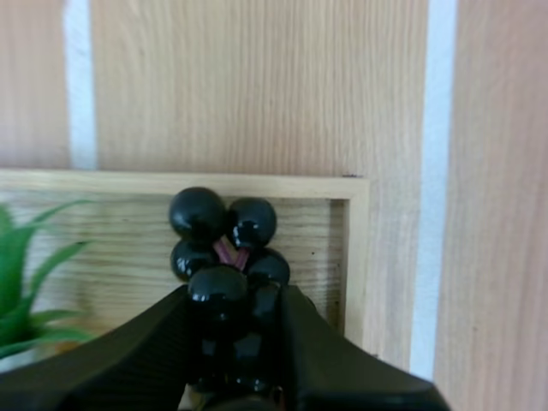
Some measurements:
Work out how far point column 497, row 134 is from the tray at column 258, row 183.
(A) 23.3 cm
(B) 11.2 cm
B
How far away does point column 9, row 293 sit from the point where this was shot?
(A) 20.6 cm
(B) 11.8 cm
B
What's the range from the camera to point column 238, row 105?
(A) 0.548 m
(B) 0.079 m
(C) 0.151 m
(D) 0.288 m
C
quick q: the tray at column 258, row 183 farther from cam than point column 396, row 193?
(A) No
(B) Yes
A
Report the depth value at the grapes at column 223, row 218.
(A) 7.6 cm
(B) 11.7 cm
B
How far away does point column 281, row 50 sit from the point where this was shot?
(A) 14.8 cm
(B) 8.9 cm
A
